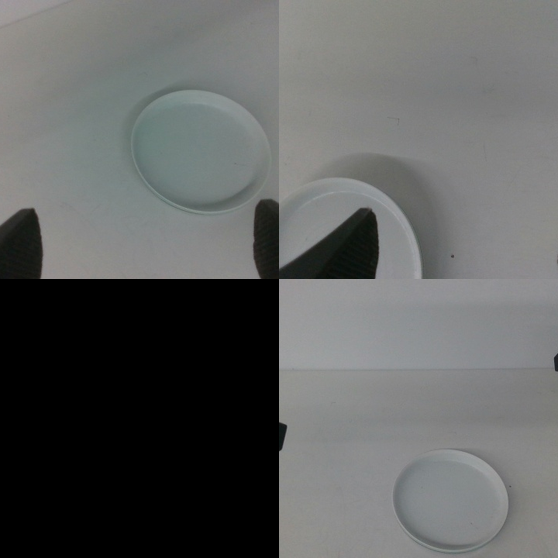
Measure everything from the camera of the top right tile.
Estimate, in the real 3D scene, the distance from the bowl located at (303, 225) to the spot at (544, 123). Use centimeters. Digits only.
27.7
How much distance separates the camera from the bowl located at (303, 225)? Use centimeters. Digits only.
39.3
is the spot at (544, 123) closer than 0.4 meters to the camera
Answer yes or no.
yes
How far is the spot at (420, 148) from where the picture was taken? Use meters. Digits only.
0.371
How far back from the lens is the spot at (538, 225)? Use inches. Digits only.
12.2
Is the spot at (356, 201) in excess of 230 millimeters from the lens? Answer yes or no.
yes
